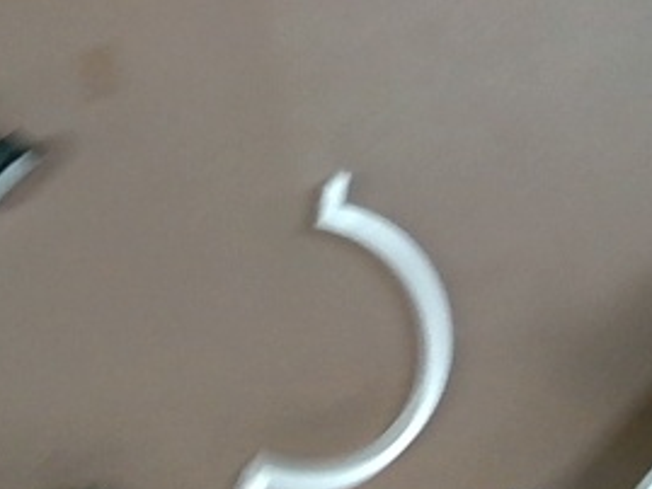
depth to point column 69, row 185: 532 mm
distance from camera to point column 321, row 15: 550 mm
point column 444, row 417 depth (from camera): 567 mm
point column 374, row 228 observed depth: 546 mm
range point column 374, row 228 to point column 209, row 320: 109 mm
